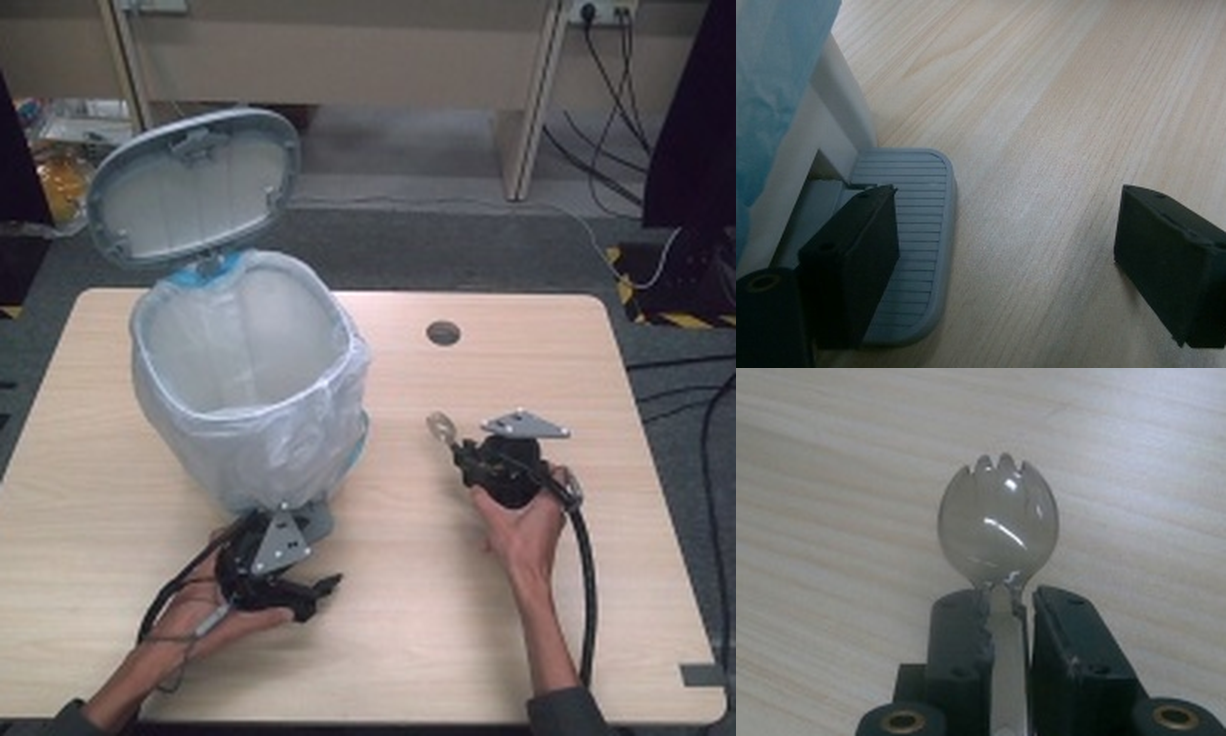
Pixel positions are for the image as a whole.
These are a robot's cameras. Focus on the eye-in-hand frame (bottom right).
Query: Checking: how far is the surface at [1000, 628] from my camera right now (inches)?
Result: roughly 3.9 in
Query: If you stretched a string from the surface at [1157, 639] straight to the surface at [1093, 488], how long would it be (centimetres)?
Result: roughly 6.1 cm
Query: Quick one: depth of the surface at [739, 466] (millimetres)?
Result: roughly 203 mm
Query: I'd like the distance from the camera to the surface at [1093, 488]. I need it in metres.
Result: roughly 0.189 m
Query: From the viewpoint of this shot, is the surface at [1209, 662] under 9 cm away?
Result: no
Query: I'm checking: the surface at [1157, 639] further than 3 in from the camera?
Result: yes
